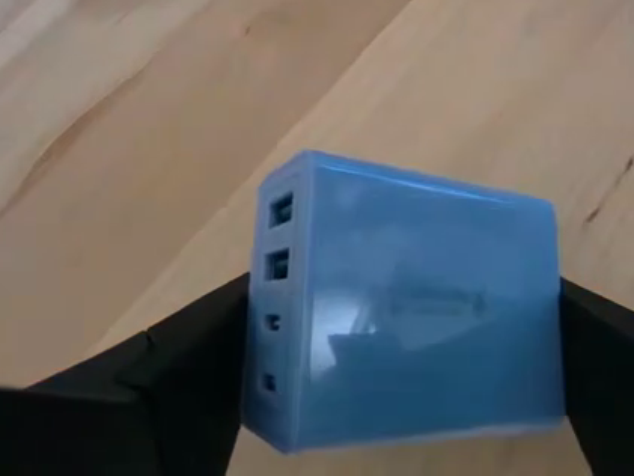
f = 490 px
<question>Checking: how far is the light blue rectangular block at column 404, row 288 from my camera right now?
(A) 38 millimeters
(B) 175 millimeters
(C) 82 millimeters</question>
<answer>(C) 82 millimeters</answer>
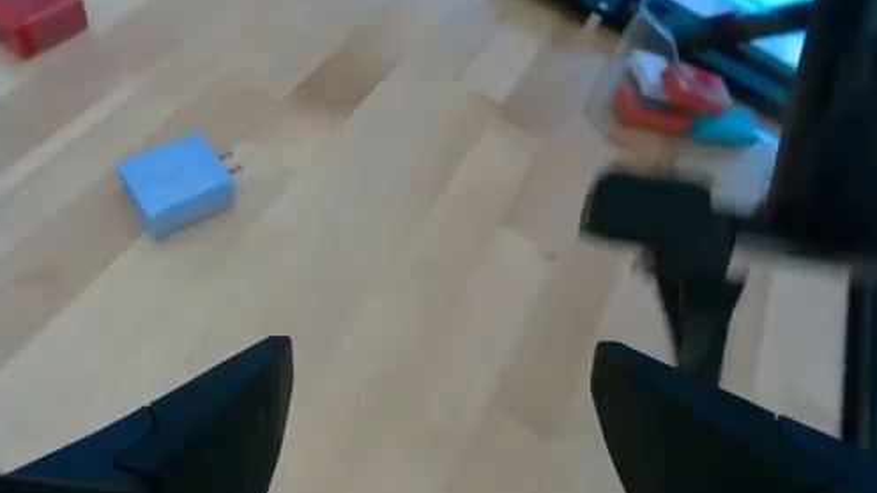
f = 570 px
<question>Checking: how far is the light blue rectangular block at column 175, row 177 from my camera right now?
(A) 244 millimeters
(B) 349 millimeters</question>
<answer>(B) 349 millimeters</answer>
